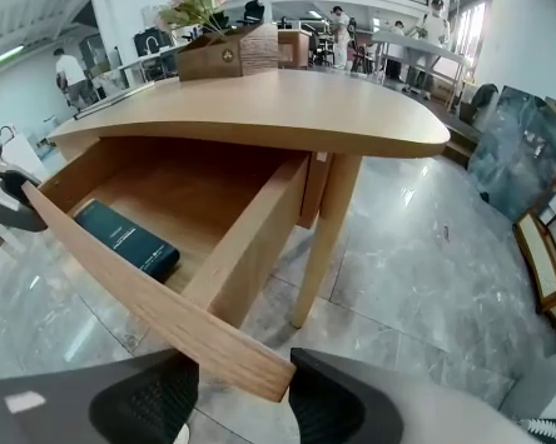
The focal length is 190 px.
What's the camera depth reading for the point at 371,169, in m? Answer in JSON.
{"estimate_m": 1.006}
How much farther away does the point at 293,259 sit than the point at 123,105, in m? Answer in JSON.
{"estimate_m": 0.308}
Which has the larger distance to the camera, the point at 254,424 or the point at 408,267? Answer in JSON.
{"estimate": "point at 408,267"}
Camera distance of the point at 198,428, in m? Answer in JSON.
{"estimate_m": 0.229}
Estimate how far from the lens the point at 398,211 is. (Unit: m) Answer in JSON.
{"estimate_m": 0.775}
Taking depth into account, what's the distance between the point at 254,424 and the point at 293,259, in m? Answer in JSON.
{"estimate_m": 0.448}
